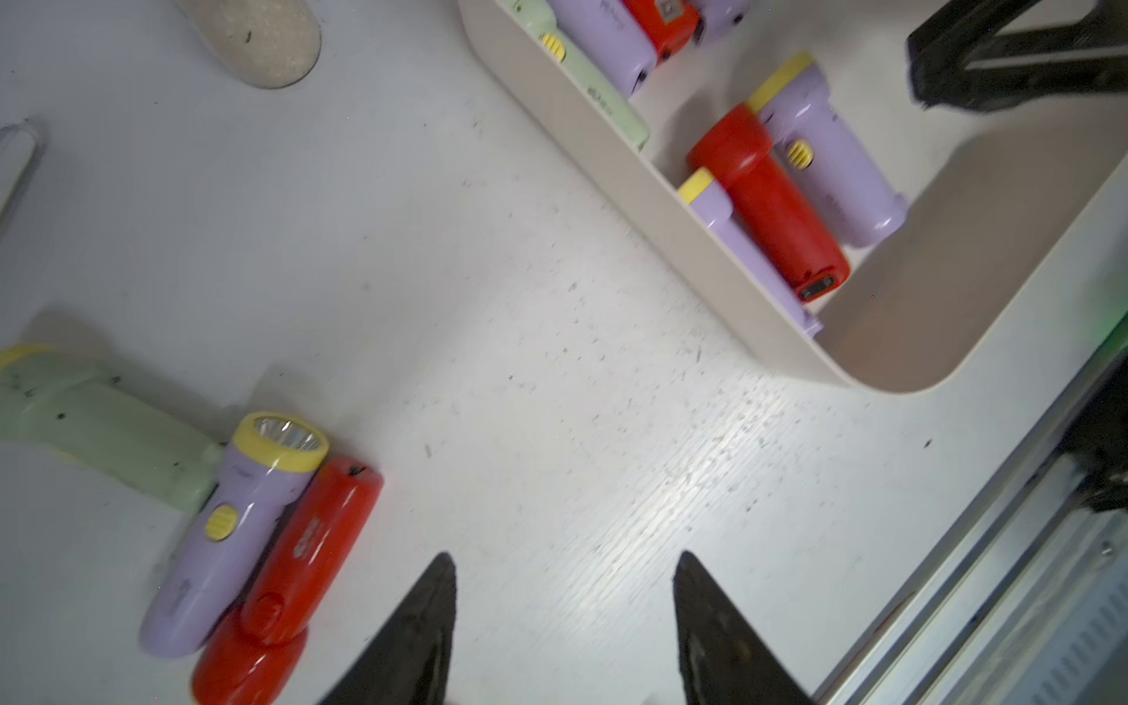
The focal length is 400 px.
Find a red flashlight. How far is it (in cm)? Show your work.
Pixel: (789, 233)
Endpoints: (712, 128), (841, 283)
Apparent size = √((841 − 712)² + (283 − 128)²) = 202 px
Actual size ≈ 11.7 cm
Distance = focal length × actual size / apparent size = 400 × 11.7 / 202 = 23.2 cm
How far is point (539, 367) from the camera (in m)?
0.26
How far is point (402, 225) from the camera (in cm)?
26.0
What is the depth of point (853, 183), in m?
0.25
